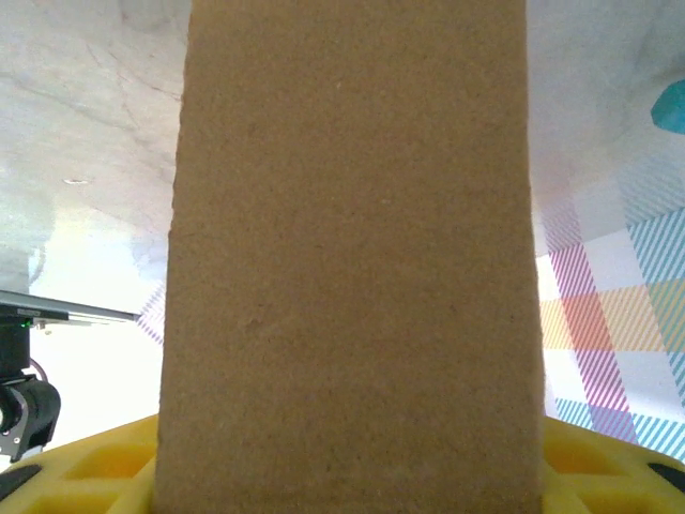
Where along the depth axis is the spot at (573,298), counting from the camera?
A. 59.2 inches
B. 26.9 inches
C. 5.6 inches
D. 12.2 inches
B
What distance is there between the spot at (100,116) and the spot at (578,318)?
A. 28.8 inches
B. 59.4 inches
A
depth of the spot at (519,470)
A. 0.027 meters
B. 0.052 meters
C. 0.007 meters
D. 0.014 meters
B
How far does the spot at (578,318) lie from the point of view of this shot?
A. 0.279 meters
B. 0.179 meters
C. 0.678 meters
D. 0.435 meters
C
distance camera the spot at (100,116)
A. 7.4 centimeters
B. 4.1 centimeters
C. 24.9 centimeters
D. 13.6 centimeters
D
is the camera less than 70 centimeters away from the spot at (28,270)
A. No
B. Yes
B
